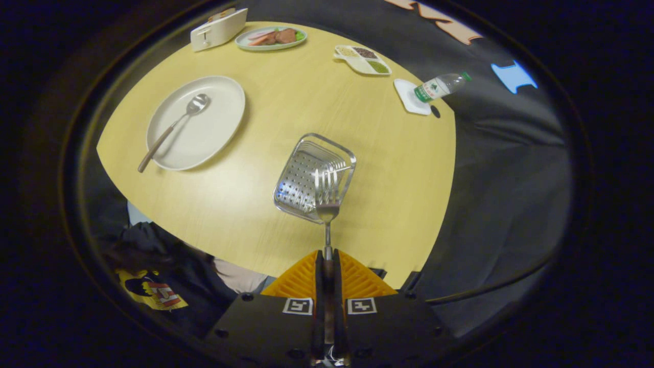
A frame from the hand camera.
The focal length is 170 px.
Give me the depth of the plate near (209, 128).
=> 21.5 cm
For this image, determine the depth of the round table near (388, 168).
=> 34.1 cm
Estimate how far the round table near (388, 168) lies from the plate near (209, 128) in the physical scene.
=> 36.3 cm
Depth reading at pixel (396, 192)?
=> 34.8 cm
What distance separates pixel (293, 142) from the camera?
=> 27.4 cm
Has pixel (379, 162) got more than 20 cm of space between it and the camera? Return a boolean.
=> true
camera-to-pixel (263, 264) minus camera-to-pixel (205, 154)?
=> 4.4 cm
